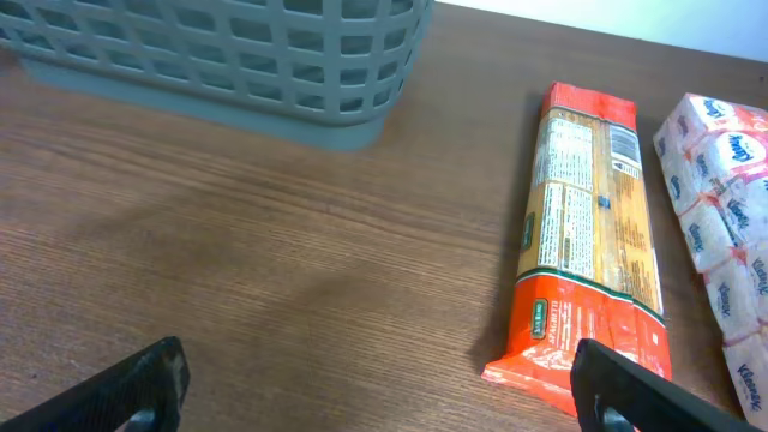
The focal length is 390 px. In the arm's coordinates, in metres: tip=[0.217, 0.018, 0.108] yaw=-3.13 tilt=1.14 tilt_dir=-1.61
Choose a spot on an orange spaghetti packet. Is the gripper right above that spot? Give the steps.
Orange spaghetti packet: at (588, 294)
Spot straight below the gripper: below the image
Gap right in the image ≈ 0.124 m
Gap up in the image ≈ 0.072 m
Image right, in the arm's axes = (cos(yaw), sin(yaw)) = (cos(-3.13), sin(-3.13)) = (-1.000, -0.012)
Image up, in the arm's axes = (-sin(yaw), cos(yaw)) = (0.012, -1.000)
Move = gap right × image right + gap up × image up = 0.124 × (-1.000, -0.012) + 0.072 × (0.012, -1.000) = (-0.123, -0.073) m
Target = tip + move = (0.217, 0.018) + (-0.123, -0.073) = (0.094, -0.055) m
Distance to move = √((-0.123)² + (-0.073)²) = 0.143 m
Lined up (within 0.02 m)? 0.143 ≥ 0.02, so no
